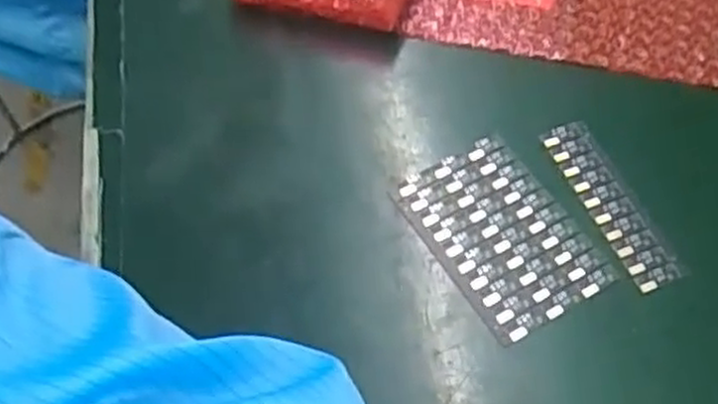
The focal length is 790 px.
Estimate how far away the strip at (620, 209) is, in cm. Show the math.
Opposite edges: (555, 127), (665, 286)
Actual size ≈ 9.2 cm
Apparent size = √((665 − 555)² + (286 − 127)²) = 193 px
Distance from the camera = focal length × actual size ÷ apparent size = 790 × 9.2 ÷ 193 = 37.7 cm
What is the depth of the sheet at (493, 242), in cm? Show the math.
Opposite edges: (445, 157), (565, 314)
Actual size ≈ 9.2 cm
Apparent size = √((565 − 445)² + (314 − 157)²) = 198 px
Distance from the camera = focal length × actual size ÷ apparent size = 790 × 9.2 ÷ 198 = 36.7 cm
